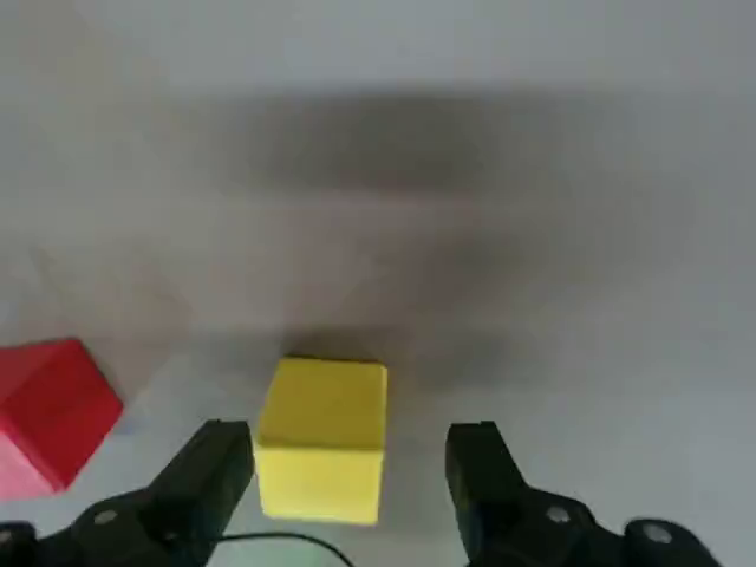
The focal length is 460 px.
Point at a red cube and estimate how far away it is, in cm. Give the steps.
Location: (51, 414)
Endpoints: (62, 339), (62, 490)
Apparent size = 490 − 339 = 151 px
Actual size ≈ 6.5 cm
Distance = focal length × actual size ÷ apparent size = 460 × 6.5 ÷ 151 = 19.8 cm
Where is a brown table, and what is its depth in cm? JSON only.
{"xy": [567, 176], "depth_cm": 16.2}
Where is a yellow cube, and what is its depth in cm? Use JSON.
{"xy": [320, 437], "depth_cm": 16.9}
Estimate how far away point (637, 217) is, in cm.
16.8
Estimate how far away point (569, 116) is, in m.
0.15
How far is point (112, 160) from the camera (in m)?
0.17
